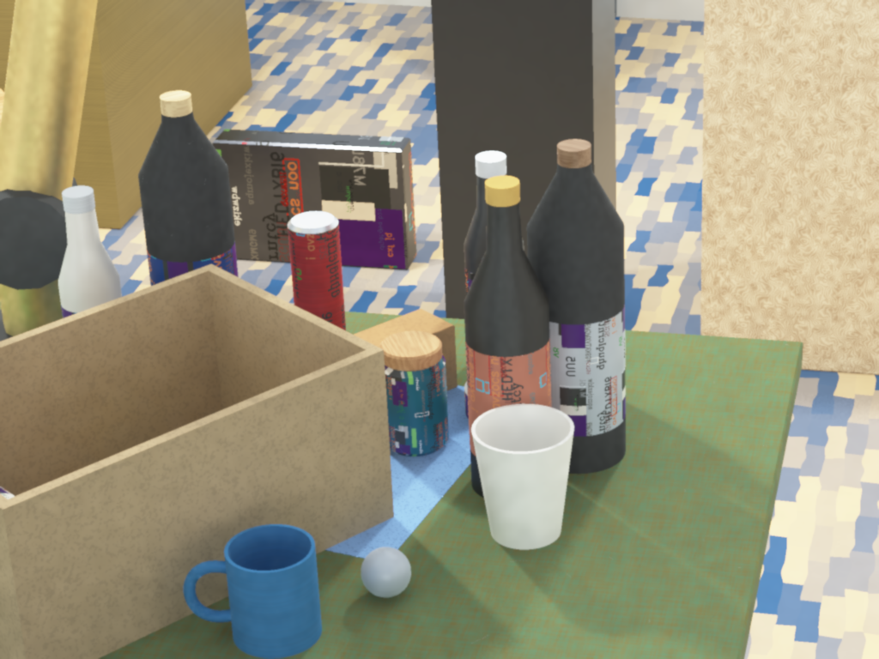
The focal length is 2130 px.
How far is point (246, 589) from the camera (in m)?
1.720
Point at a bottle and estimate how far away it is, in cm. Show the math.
Position in the image: (505, 318)
Opposite edges: (466, 337), (549, 334)
Size in the image = √((549 - 466)² + (337 - 334)²) = 83 px
Physical size ≈ 7.4 cm
Depth = focal length · physical size / size in the image = 2130 · 7.4 / 83 = 189.9 cm
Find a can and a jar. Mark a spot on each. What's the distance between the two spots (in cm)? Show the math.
Can: pixel (317, 266), depth ≈ 221.3 cm
Jar: pixel (415, 393), depth ≈ 199.6 cm
Difference across the image ≈ 16.3 cm
Depth difference = 221.3 - 199.6 = 21.7 cm
Distance = √(difference across the image² + depth difference²) = √(16.3² + 21.7²) = 27.1 cm
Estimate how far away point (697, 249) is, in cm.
389.2
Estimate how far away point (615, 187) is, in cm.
359.4
